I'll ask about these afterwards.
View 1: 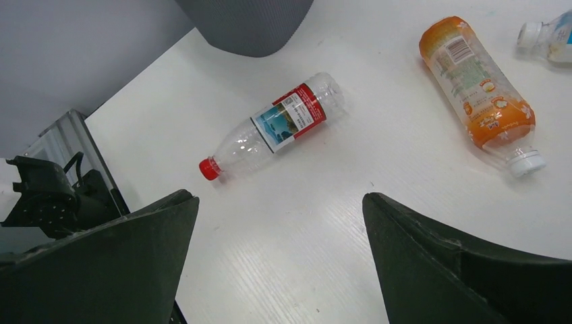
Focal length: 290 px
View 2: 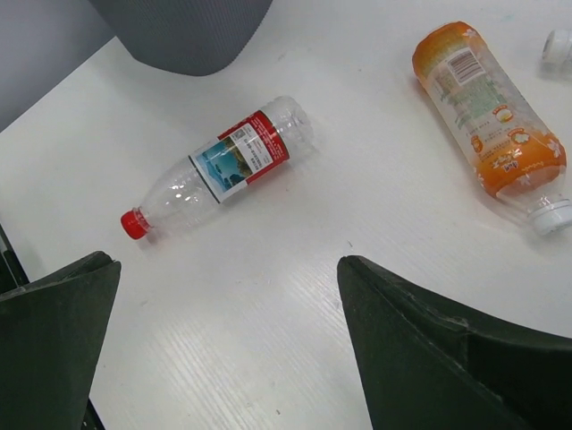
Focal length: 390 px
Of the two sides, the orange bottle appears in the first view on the right.
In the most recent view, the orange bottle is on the right.
